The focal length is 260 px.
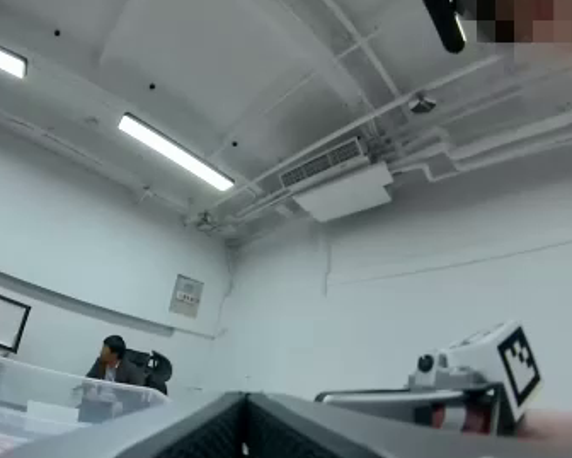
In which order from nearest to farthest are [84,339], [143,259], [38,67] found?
[38,67]
[84,339]
[143,259]

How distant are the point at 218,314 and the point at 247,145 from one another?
2483 millimetres

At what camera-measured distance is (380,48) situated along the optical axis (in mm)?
1906

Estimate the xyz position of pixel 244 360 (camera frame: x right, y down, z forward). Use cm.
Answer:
(-49.7, 168.1, 298.4)

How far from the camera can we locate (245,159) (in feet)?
10.013

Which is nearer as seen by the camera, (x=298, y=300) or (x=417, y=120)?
(x=417, y=120)

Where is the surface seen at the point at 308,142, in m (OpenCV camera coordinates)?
(0.262, -0.946, 2.801)

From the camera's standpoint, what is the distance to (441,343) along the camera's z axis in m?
1.856

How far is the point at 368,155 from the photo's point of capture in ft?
7.262

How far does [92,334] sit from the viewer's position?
7.669 feet

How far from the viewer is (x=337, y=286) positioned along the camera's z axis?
2719mm

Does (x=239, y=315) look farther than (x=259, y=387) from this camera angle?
Yes

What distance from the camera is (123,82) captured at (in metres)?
2.056

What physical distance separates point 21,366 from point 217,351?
3.276 meters

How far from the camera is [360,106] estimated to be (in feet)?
7.530

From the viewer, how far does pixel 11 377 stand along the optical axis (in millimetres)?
373

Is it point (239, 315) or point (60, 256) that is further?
point (239, 315)

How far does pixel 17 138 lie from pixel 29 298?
202.3 centimetres

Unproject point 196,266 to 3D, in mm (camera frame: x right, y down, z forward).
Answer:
(-1325, 548, 3625)

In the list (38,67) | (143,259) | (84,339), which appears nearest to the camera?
(38,67)

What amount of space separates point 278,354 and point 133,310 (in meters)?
1.906

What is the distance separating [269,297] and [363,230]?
142.3 cm

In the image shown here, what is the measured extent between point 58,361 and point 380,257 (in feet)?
12.273
